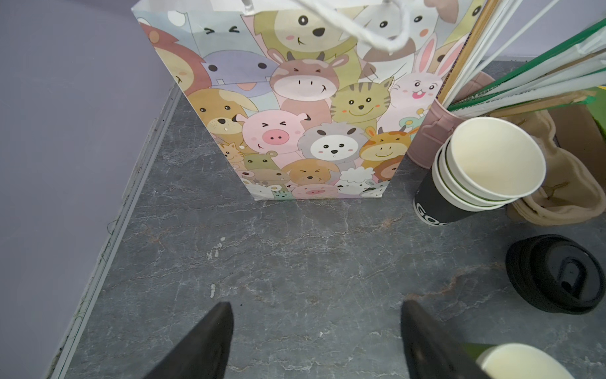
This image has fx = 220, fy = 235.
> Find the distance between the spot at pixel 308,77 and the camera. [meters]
Approximately 0.17 m.
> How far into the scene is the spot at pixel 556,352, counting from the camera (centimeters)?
Its depth is about 27 cm.
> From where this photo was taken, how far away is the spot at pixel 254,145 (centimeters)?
I'd estimate 24 cm.
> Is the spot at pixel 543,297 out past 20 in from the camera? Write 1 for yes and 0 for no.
0
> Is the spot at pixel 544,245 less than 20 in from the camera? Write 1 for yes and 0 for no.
1
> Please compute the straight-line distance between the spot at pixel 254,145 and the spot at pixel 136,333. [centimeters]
About 29 cm.
